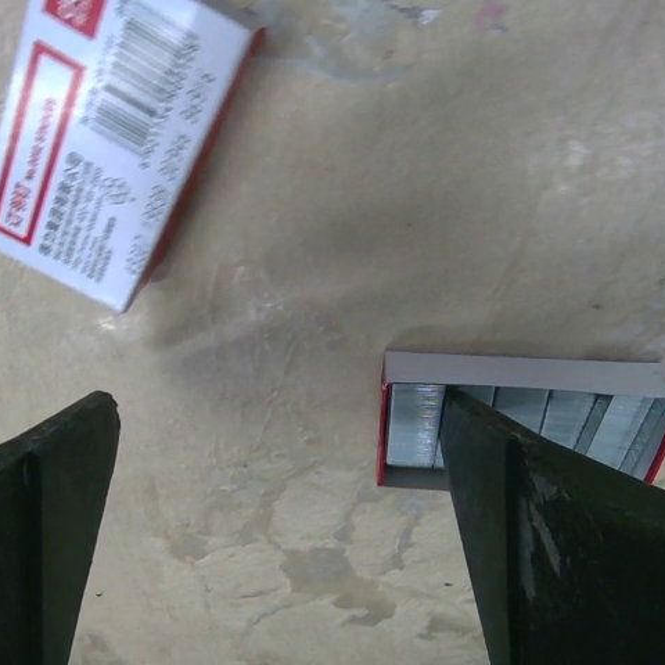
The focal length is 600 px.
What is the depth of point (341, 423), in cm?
16.9
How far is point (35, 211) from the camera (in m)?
0.128
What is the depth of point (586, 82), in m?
0.114
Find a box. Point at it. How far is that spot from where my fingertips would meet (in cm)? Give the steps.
Where the fingertips would meet: at (277, 404), depth ~ 15.0 cm
Box: at (128, 63), depth ~ 10.8 cm
Ahead = object depth - fingertip depth = 10.8 - 15.0 = -4.2 cm
Right of the fingertips ~ -2.6 cm
Down from the fingertips ~ -6.5 cm
Distance = sqrt(ahead**2 + right**2 + down**2) = sqrt((-4.2)**2 + (-2.6)**2 + (-6.5)**2) = 8.2 cm
